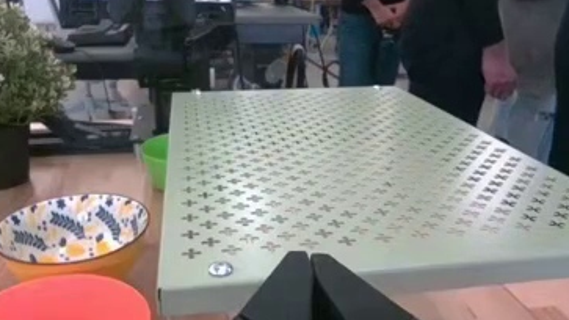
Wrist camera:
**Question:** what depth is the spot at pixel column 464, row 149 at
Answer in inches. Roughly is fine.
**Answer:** It's 13 in away.

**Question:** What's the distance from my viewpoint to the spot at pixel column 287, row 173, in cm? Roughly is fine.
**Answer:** Looks like 28 cm.

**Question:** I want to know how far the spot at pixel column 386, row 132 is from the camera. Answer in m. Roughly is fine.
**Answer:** 0.36 m or so.

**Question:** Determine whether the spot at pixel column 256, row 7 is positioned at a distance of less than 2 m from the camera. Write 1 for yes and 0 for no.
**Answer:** 1

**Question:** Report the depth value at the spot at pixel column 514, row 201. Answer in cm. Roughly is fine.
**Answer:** 25 cm, roughly.

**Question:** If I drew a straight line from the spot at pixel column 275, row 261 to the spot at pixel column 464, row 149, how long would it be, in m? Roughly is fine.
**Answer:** Roughly 0.18 m.

